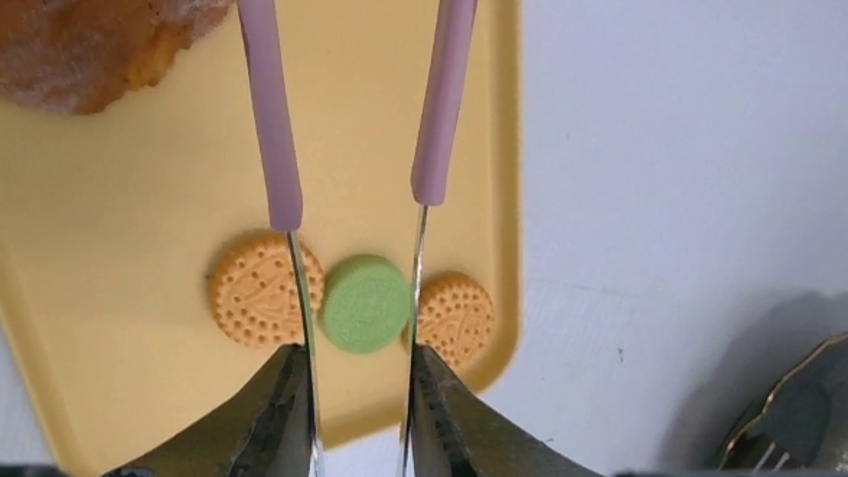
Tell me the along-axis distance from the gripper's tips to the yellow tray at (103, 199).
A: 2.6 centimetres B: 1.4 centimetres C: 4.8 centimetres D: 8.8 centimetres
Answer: D: 8.8 centimetres
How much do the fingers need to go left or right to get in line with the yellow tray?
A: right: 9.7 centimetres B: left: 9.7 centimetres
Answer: B: left: 9.7 centimetres
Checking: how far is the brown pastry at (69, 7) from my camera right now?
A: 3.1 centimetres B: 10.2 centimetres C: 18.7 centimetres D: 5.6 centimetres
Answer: C: 18.7 centimetres
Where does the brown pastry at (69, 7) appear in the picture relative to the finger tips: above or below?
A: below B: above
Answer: B: above
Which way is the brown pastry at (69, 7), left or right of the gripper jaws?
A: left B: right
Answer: A: left
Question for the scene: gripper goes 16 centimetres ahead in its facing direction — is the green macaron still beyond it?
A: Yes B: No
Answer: B: No
